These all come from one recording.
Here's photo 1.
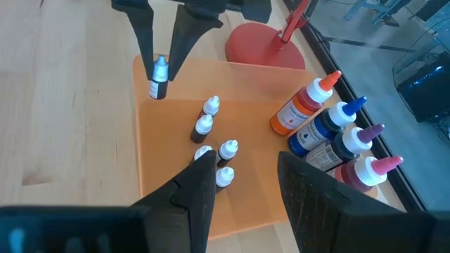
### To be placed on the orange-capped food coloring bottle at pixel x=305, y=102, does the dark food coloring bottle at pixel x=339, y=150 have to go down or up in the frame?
up

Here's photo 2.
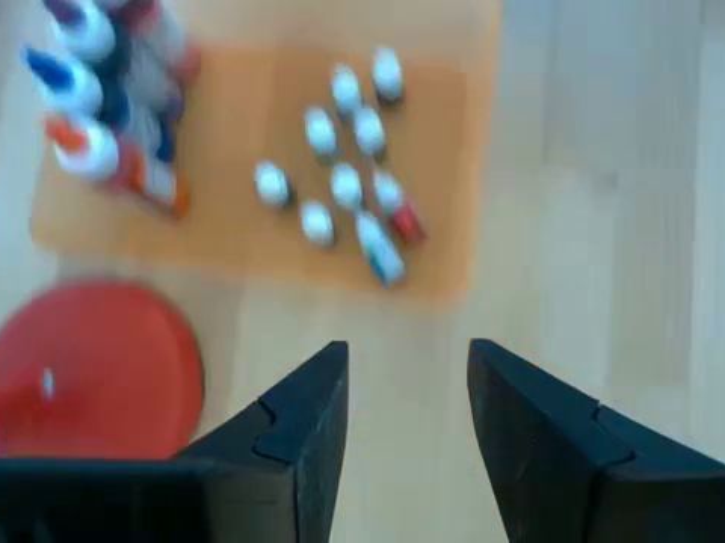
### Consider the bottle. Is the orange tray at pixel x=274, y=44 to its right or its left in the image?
right

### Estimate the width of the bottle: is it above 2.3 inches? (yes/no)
no

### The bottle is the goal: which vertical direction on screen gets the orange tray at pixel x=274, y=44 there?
down

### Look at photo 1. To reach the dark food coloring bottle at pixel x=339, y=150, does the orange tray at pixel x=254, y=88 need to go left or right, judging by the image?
right

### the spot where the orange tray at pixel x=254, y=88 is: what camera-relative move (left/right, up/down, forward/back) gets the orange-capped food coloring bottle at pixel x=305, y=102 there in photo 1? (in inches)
left by 2.4 inches, up by 1.0 inches and forward by 1.5 inches

